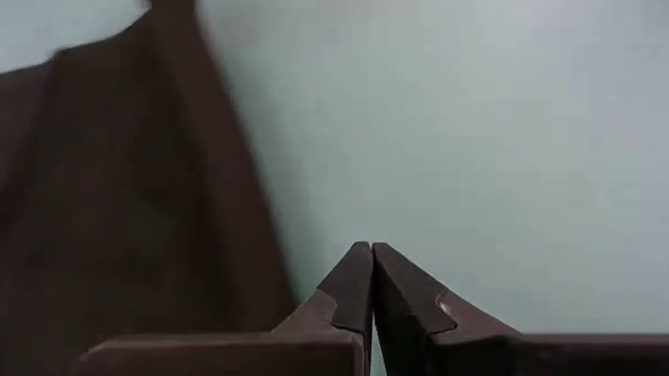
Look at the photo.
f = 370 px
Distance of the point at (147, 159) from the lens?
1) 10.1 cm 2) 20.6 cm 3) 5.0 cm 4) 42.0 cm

2

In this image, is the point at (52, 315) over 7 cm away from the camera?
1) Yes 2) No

1

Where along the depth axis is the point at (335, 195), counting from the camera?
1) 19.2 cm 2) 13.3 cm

1

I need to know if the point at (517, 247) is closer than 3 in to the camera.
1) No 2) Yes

1

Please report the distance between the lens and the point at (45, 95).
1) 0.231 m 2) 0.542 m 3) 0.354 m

1

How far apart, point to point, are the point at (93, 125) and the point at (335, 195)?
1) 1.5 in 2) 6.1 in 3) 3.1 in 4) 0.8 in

2

